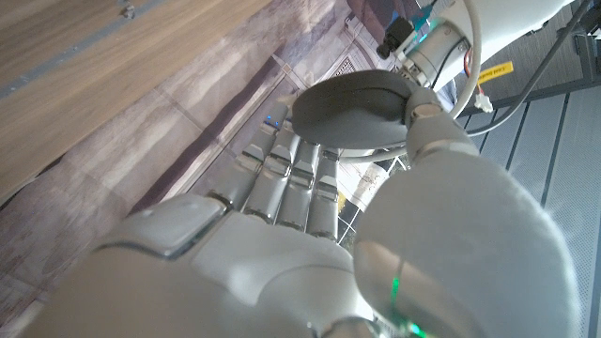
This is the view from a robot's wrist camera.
Less than 82 centimeters between the lens and the surface at column 135, row 53?
Yes
checking depth order, the surface at column 84, row 100 or the surface at column 207, row 17 nearer the camera?
The surface at column 84, row 100, by the look of it.
Identify the one closer to the camera: the surface at column 143, row 52 or the surface at column 134, row 140.
That's the surface at column 143, row 52.
What depth does the camera see the surface at column 284, row 47 at?
It's about 67.8 centimeters away.
what is distance of the surface at column 83, row 135 to the camera
44.9 centimeters from the camera.
